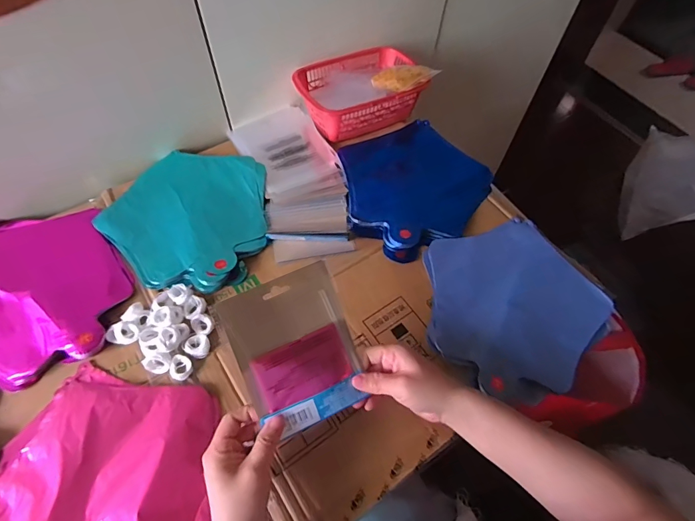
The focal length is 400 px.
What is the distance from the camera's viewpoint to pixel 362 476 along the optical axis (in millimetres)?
442

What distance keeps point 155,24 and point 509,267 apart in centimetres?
63.2

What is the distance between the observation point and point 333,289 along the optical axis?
411 mm

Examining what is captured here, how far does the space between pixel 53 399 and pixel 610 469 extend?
0.594 metres

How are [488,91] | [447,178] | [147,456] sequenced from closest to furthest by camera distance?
1. [147,456]
2. [447,178]
3. [488,91]

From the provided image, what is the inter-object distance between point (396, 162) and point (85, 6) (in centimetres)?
49.2

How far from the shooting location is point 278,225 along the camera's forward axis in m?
0.589

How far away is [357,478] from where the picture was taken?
1.445 feet

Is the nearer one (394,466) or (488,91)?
(394,466)

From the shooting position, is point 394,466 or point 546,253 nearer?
point 394,466

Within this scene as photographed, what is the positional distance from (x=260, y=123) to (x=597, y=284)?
1.990 feet

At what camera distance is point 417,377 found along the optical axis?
0.401m

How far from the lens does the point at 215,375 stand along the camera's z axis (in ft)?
1.572

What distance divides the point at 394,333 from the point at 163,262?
1.071ft

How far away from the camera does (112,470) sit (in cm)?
41.6

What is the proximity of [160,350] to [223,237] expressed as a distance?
0.172 metres

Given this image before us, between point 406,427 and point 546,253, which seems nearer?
point 406,427

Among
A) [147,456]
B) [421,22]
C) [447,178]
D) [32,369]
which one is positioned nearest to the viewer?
[147,456]

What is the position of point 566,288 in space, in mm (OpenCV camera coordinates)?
(306, 38, 563)

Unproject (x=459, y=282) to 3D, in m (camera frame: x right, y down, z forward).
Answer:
(0.156, 0.031, 0.557)

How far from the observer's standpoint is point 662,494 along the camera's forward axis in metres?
0.726

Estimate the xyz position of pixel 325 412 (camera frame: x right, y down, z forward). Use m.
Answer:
(-0.022, 0.153, 0.405)

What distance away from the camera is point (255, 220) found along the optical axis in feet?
1.933
